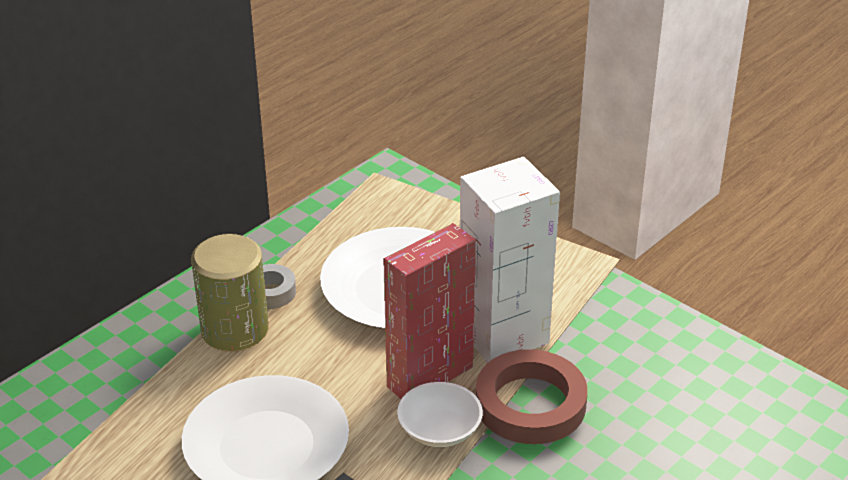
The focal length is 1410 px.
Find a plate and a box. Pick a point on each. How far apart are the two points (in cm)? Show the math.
Plate: at (265, 431), depth: about 142.3 cm
Box: at (511, 255), depth: about 142.2 cm
Difference in the image plane: about 30.6 cm
Depth difference = 142.3 - 142.2 = 0.1 cm
Straight-line distance = sqrt(difference in the image plane^2 + depth difference^2) = sqrt(30.6^2 + 0.1^2) = 30.6 cm
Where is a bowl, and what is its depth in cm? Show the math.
Location: (439, 413)
Edge pixels: (398, 414), (481, 414)
Size in the image = 481 - 398 = 83 px
Actual size: about 8.4 cm
Depth = focal length * actual size / size in the image = 1410 * 8.4 / 83 = 142.7 cm
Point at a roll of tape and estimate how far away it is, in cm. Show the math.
Location: (529, 422)
Edge pixels: (476, 396), (586, 396)
Size in the image = 586 - 476 = 110 px
Actual size: about 11.2 cm
Depth = focal length * actual size / size in the image = 1410 * 11.2 / 110 = 143.6 cm
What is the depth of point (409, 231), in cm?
165.5
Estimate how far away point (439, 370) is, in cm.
146.3
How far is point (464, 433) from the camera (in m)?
1.415
